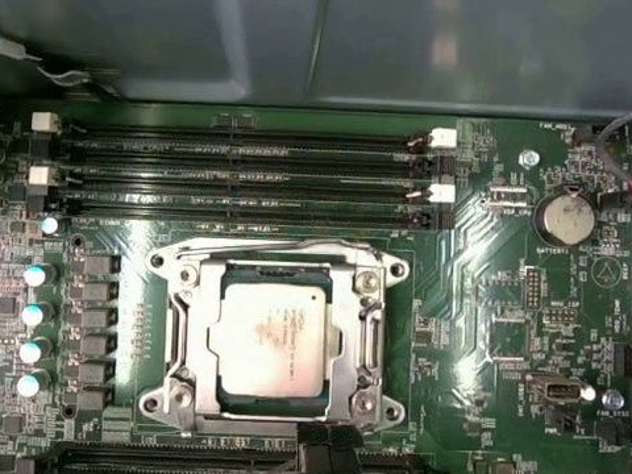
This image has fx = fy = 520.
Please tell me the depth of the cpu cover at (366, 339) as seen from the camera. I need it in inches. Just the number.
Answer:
7.9
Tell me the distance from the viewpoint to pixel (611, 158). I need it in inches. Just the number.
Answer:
7.9
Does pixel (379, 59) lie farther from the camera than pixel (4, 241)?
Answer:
nope
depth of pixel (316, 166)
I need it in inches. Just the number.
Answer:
8.0
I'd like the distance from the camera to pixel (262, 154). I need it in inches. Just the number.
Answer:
8.0
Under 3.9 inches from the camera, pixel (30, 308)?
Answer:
nope
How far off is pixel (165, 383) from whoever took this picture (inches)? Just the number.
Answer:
7.7
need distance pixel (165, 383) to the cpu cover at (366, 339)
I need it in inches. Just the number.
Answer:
3.1
